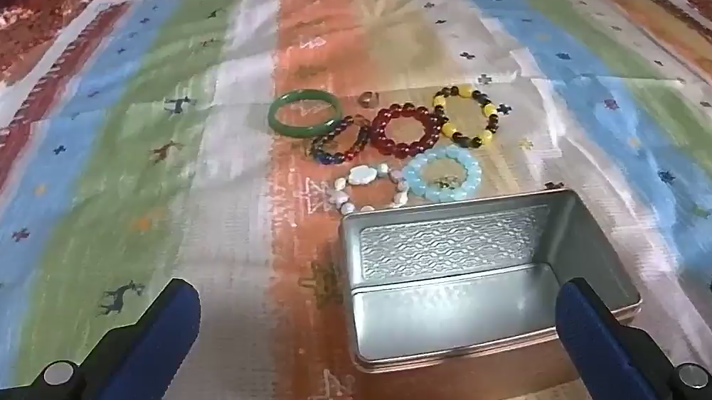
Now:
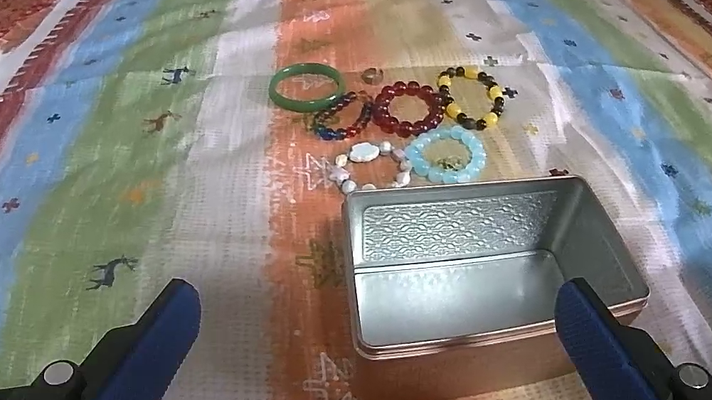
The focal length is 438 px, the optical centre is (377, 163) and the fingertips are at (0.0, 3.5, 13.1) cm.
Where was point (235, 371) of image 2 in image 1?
[242, 389]
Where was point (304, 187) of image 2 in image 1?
[304, 211]
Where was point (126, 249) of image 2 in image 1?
[134, 275]
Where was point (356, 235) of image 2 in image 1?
[355, 256]
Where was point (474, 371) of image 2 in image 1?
[473, 382]
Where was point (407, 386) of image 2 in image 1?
[408, 399]
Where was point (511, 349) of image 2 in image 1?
[511, 359]
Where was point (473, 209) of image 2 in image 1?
[468, 226]
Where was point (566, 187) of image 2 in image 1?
[559, 200]
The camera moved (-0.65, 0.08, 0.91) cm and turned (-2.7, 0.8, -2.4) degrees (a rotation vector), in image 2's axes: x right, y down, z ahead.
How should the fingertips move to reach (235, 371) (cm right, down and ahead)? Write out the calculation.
In image 1: (242, 389)
Lens distortion: too large to triangulate
Depth ≈ 20.3 cm
Right of the camera ≈ -7.5 cm
Down from the camera ≈ 11.0 cm
Offset = (right, down, depth) - fingertips = (-7.5, 11.0, 20.3) - (0.0, 3.5, 13.1) = (-7.5, 7.5, 7.2) cm
Would closing now pinch that exact spot? no
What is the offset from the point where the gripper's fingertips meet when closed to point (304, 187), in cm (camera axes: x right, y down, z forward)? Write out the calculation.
In image 1: (304, 211)
Lens distortion: small
Corrected for the turn = (304, 211) rotated by (2.7, -0.8, 2.4) degrees = (296, 187)
Disparity in x = 296 - 304 = -8 px, too small to triangulate
Depth ≈ 31.2 cm
Right of the camera = (x - centre x) · depth / focal length = (304 - 377) · 31.2 / 438 = -5.2 cm
Down from the camera = (y - centre y) · depth / focal length = (187 - 163) · 31.2 / 438 = 1.7 cm
Offset = (right, down, depth) - fingertips = (-5.2, 1.7, 31.2) - (0.0, 3.5, 13.1) = (-5.2, -1.8, 18.1) cm
Would closing now pinch that exact spot? no
